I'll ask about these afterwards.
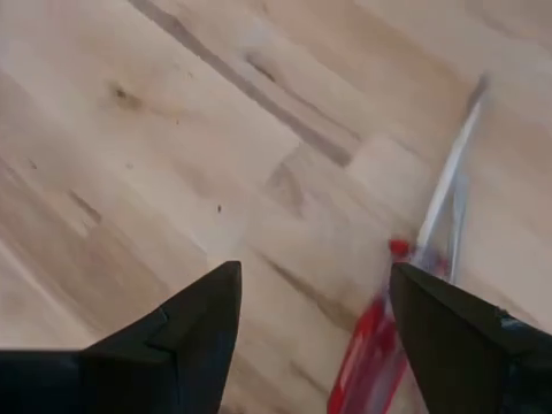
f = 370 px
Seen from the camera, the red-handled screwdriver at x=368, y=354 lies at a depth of 20 cm.
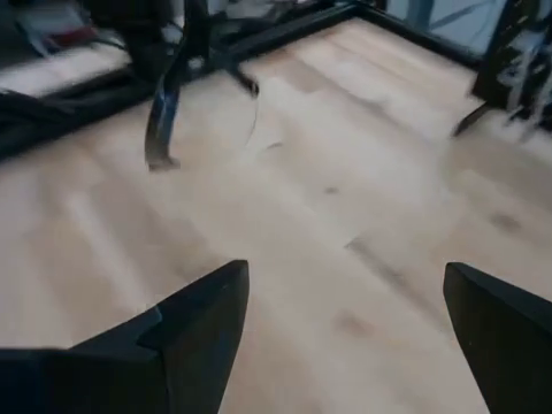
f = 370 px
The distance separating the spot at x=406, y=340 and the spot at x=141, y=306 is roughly 22 cm.
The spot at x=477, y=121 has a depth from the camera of 45 cm.
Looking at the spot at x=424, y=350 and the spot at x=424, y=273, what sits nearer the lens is the spot at x=424, y=350.
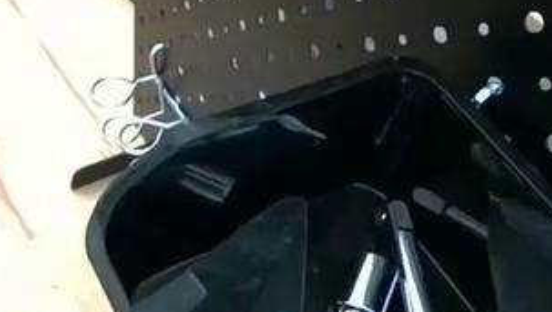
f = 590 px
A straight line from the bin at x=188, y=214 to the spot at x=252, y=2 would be 15 cm long.
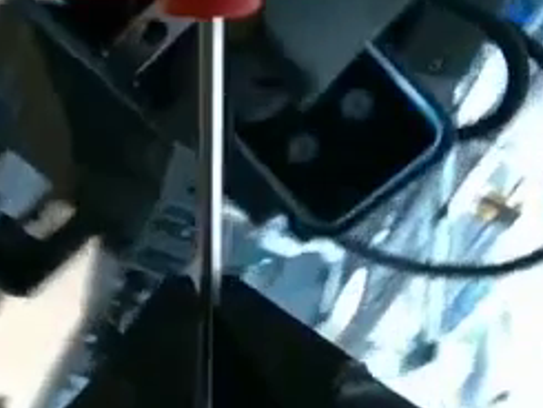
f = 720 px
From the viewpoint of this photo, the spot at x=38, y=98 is 15 cm away.
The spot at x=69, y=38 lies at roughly 15 cm from the camera.
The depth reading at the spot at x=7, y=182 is 18 cm.
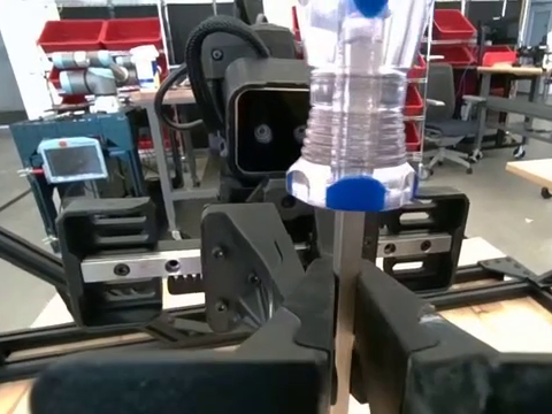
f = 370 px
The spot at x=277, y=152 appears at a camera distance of 18 cm.
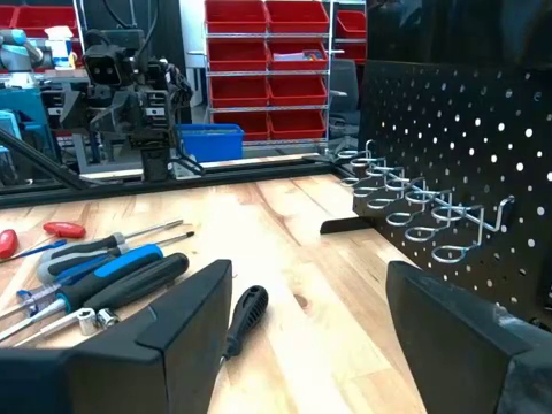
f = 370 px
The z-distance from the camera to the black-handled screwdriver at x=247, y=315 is 34 cm.
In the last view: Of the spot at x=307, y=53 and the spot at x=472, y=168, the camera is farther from the spot at x=307, y=53.
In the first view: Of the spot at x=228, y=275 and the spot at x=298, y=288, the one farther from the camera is the spot at x=298, y=288.
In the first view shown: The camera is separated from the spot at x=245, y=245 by 22 cm.
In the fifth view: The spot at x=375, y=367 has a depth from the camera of 7 cm.
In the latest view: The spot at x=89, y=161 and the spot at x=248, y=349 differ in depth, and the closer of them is the spot at x=248, y=349.
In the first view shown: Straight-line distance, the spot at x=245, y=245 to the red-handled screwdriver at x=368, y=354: 9 cm.
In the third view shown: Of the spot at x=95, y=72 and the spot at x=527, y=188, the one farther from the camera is the spot at x=95, y=72.
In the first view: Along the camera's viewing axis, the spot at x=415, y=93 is 22 cm out.
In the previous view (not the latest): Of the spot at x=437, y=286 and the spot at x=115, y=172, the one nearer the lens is the spot at x=437, y=286.
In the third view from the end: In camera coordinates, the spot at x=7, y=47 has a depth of 15 cm.
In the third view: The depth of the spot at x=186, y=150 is 15 cm.
